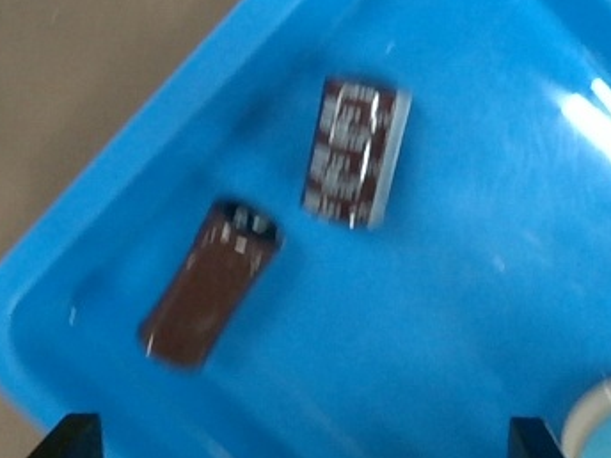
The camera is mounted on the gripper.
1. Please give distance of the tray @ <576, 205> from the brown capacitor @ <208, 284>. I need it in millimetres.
134 millimetres or so.
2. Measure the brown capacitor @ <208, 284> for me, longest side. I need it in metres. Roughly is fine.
I'd say 0.06 metres.
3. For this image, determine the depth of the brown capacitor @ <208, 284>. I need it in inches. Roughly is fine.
9 inches.
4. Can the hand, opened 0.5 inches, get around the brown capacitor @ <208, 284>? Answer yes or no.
No.
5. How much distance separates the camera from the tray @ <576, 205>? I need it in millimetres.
249 millimetres from the camera.
